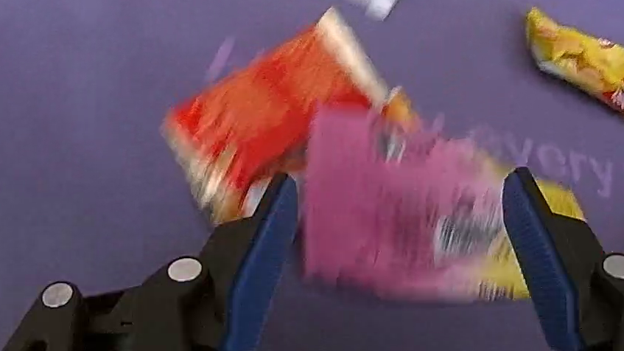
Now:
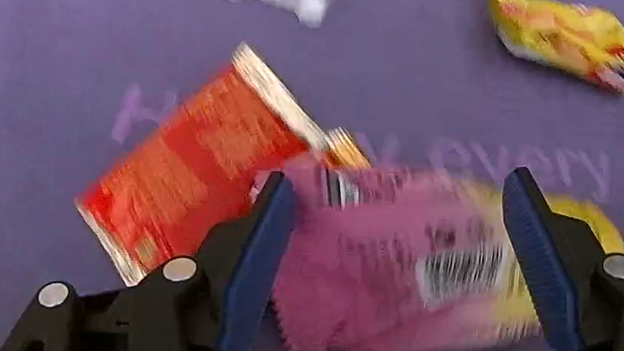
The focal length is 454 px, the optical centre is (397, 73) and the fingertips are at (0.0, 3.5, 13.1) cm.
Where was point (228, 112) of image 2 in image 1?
[309, 61]
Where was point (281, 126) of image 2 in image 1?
[351, 79]
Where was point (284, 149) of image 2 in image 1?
[350, 97]
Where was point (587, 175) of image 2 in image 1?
[594, 177]
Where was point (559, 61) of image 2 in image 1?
[579, 80]
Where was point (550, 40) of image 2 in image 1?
[575, 63]
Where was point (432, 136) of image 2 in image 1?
[473, 120]
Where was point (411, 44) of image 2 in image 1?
[460, 46]
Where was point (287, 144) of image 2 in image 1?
[353, 95]
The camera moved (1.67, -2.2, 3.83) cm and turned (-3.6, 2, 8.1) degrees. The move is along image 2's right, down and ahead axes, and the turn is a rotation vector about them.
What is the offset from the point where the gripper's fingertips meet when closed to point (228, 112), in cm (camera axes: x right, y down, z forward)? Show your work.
Same point in image 1: (309, 61)
Lens distortion: too large to triangulate
Depth by eye ~ 13.8 cm
Right of the camera ~ -5.4 cm
Down from the camera ~ 1.3 cm
From the fingertips = (right, down, depth) - fingertips = (-5.4, 1.3, 13.8) - (0.0, 3.5, 13.1) = (-5.4, -2.2, 0.7) cm
Between the fingers? no
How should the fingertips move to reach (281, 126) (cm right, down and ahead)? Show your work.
Same point in image 1: (351, 79)
Lens distortion: small
Corrected for the turn = (351, 79) rotated by (3.6, -2, -8.1) degrees = (334, 58)
Shift in y = 58 - 126 = -68 px
Pixels from centre = 58 - 73 = -15 px
Depth = (focal length * move down - pixels from centre * move ahead) / shift = (454 * (-2.2) - (-15) * 3.83) / (-68) = (-998.8 - (-57.45)) / (-68) = -941.35 / (-68) = 13.8 cm
Right of the camera ~ -3.7 cm
Down from the camera ~ 1.7 cm
From the fingertips = (right, down, depth) - fingertips = (-3.7, 1.7, 13.8) - (0.0, 3.5, 13.1) = (-3.7, -1.8, 0.7) cm
Between the fingers? maybe
